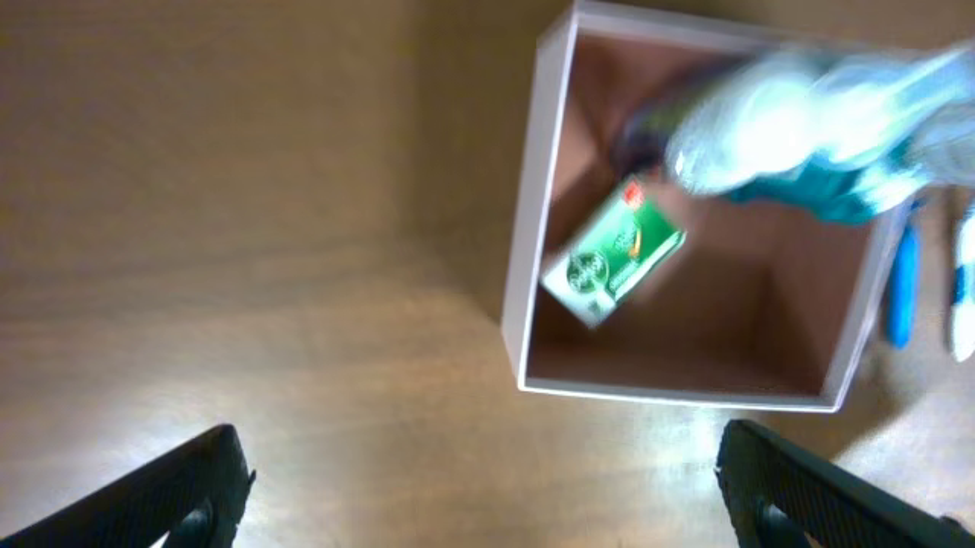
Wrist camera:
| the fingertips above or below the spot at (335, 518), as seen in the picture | above |
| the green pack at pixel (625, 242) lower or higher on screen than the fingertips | higher |
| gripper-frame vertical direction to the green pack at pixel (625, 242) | down |
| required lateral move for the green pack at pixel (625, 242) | right |
